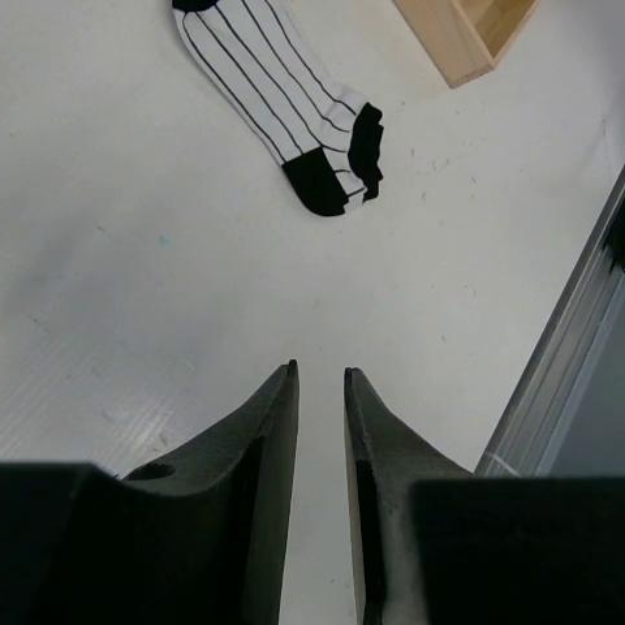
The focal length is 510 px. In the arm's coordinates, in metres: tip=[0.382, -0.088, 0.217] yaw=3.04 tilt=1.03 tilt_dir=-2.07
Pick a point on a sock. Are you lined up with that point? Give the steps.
Sock: at (318, 126)
Going straight down, the gripper lands at: (156, 349)
Error right in the image ≈ 0.110 m
Error up in the image ≈ 0.165 m
Image right, in the arm's axes = (cos(yaw), sin(yaw)) = (cos(3.04), sin(3.04)) = (-0.995, 0.101)
Image up, in the arm's axes = (-sin(yaw), cos(yaw)) = (-0.101, -0.995)
Move = error right × image right + error up × image up = 0.110 × (-0.995, 0.101) + 0.165 × (-0.101, -0.995) = (-0.126, -0.153) m
Goal = tip + move = (0.382, -0.088) + (-0.126, -0.153) = (0.256, -0.241) m
Distance to move = √((-0.126)² + (-0.153)²) = 0.198 m
Lined up (within 0.02 m)? 0.198 ≥ 0.02, so no
